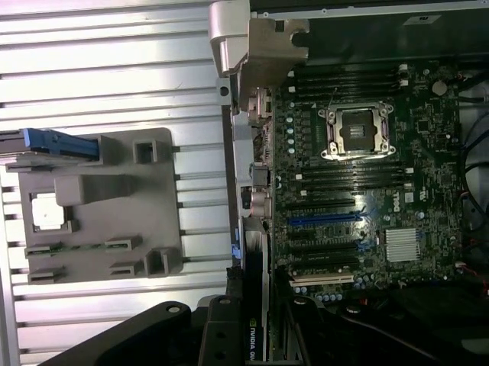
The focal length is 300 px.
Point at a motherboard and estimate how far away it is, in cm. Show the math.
Location: (362, 148)
Edges: (359, 64), (369, 288)
Size in pixels = sqrt((369 - 359)^2 + (288 - 64)^2) = 224 px
Actual size ≈ 30.6 cm
Distance = focal length * actual size / size in pixels = 300 * 30.6 / 224 = 41.0 cm
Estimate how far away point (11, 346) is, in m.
0.439
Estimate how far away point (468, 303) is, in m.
0.346
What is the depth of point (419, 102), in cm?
40.4
